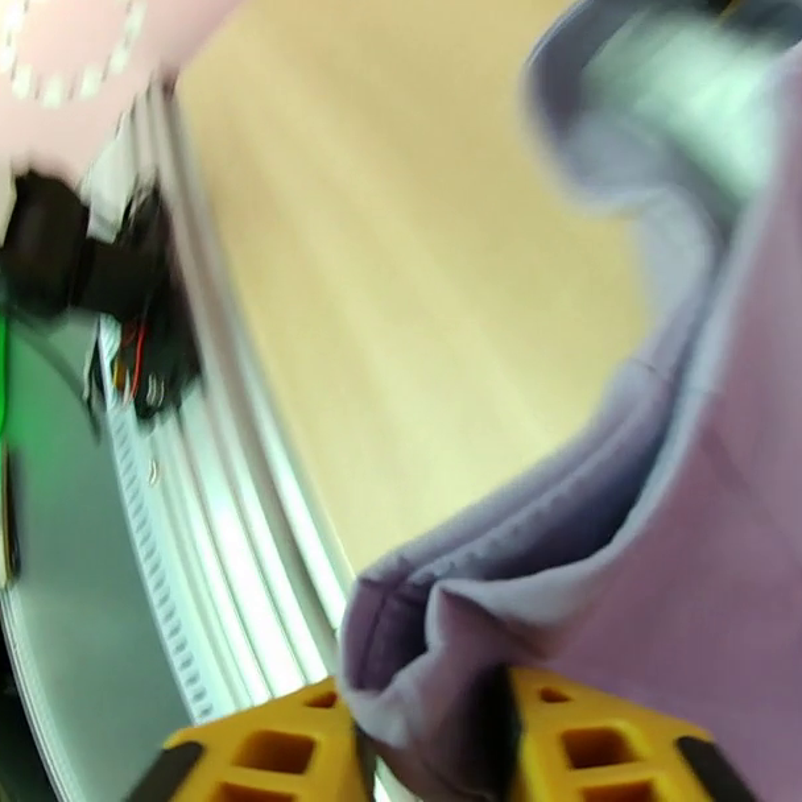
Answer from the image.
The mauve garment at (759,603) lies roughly 85 millimetres from the fingertips.
